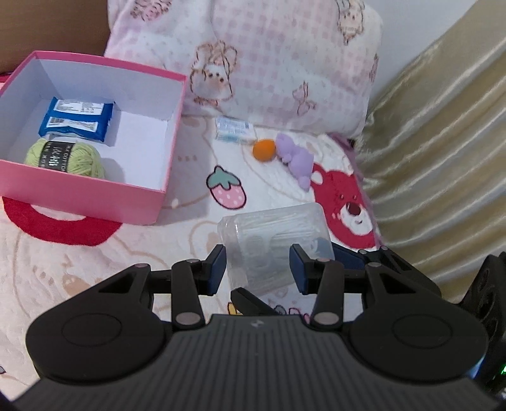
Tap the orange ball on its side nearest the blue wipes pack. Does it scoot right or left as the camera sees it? right
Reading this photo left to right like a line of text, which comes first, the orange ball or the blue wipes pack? the blue wipes pack
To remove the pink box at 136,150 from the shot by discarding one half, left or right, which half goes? left
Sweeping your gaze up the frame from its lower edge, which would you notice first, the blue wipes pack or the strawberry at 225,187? the strawberry
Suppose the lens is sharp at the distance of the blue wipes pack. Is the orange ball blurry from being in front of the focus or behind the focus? behind the focus
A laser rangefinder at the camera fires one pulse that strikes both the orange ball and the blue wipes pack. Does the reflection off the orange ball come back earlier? no
